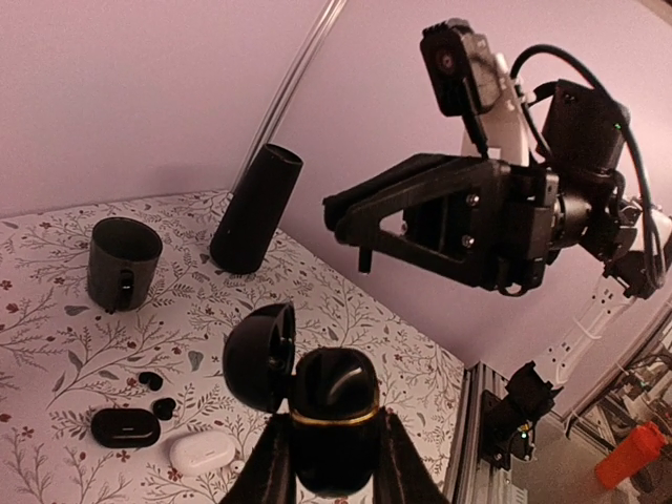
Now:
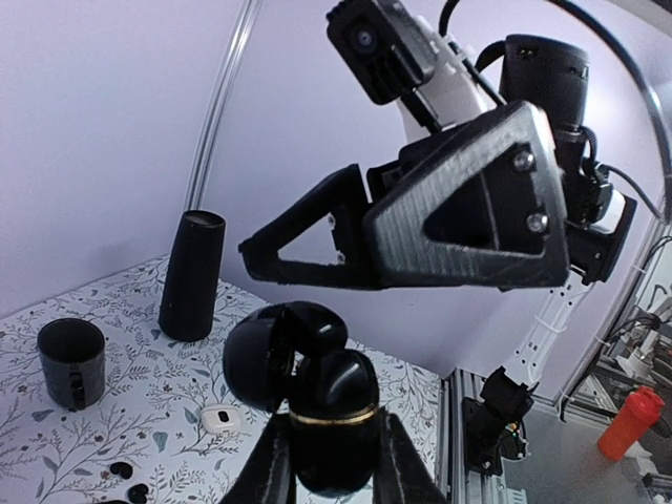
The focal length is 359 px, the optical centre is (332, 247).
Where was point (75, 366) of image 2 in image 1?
[128, 264]
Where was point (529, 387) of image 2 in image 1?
[554, 388]
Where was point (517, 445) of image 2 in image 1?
[525, 448]
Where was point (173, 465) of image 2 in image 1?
[204, 387]
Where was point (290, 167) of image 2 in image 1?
[366, 130]
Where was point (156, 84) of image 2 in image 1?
[255, 20]
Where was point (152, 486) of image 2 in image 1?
[180, 403]
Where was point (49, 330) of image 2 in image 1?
[107, 225]
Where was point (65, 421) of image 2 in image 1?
[99, 321]
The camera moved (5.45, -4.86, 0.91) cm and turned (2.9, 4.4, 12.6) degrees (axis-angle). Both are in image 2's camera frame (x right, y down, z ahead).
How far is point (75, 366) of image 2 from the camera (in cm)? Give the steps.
Same point in image 1: (128, 264)
Lens distortion: too large to triangulate
Estimated depth: about 31.6 cm
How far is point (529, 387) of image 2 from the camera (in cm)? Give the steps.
Same point in image 1: (554, 388)
Lens distortion: too large to triangulate
Estimated depth: about 46.9 cm
